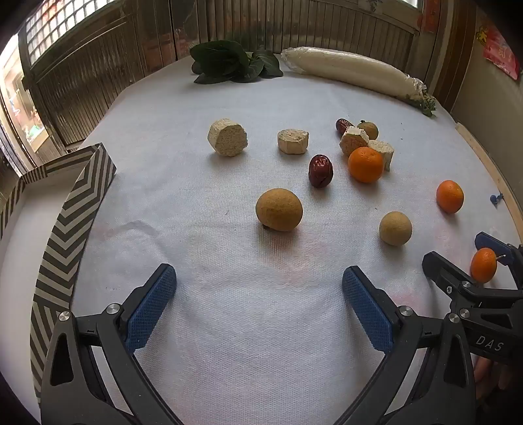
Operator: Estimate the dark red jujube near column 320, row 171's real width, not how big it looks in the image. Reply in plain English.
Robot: Around 18 mm across.
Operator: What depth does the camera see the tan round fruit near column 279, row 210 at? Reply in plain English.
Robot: I'd say 114 mm.
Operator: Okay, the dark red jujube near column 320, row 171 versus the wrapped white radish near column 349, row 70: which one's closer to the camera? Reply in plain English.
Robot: The dark red jujube is nearer the lens.
